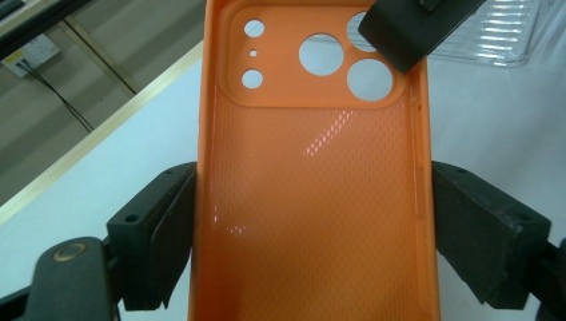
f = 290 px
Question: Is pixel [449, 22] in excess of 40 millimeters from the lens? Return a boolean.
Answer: True

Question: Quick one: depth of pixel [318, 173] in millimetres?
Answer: Roughly 92 millimeters from the viewpoint.

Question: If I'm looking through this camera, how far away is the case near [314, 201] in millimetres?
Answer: Looks like 91 millimeters.

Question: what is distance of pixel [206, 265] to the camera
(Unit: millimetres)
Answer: Estimated at 87 millimeters.

